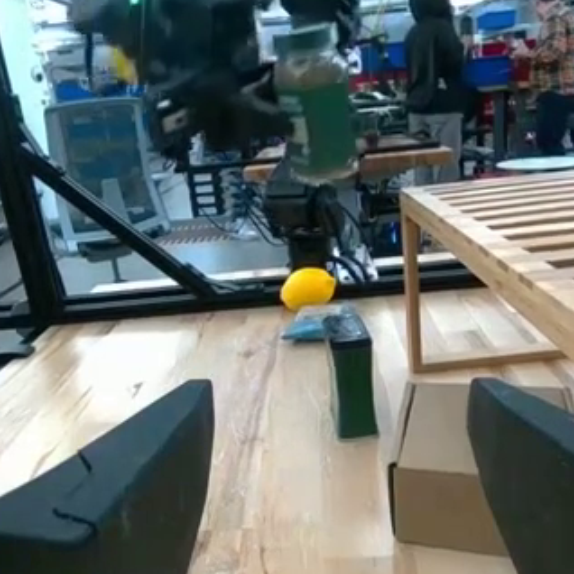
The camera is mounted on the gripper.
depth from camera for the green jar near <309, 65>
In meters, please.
Approx. 0.403m.
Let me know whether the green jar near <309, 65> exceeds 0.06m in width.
No.
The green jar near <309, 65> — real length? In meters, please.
Approx. 0.105m.
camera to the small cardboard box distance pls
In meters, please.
Approx. 0.325m.
